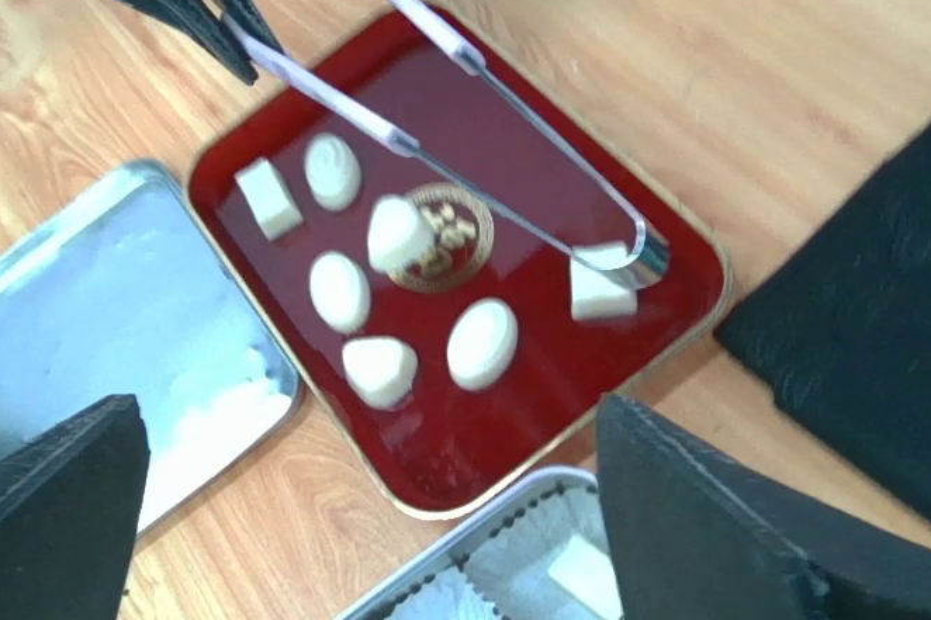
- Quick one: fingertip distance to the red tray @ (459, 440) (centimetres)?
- It's 23.6 cm.
